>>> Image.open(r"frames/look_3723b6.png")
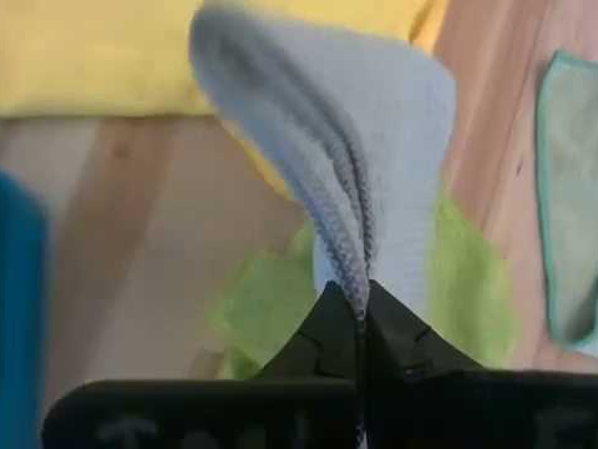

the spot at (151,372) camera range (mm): 229
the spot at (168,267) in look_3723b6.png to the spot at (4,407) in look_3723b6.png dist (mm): 107
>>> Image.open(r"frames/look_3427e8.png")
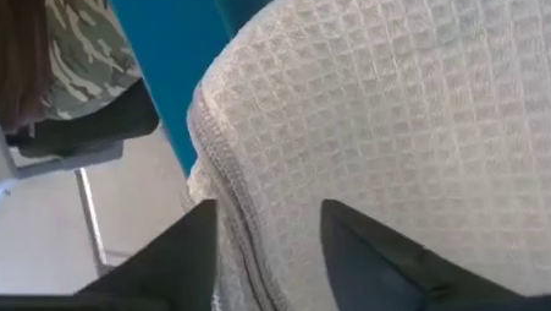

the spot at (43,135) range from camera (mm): 685
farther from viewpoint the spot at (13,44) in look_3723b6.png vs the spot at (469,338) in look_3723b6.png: spot at (469,338) in look_3723b6.png
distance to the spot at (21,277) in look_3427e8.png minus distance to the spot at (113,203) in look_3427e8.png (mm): 424
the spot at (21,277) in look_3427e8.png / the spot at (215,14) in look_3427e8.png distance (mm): 2273
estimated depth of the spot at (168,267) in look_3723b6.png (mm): 232
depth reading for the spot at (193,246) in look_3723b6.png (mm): 235
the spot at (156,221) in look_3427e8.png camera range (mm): 1411
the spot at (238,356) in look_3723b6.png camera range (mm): 221
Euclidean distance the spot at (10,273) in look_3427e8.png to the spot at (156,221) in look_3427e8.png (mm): 1207
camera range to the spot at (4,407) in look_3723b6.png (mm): 209
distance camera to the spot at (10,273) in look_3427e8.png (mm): 1982
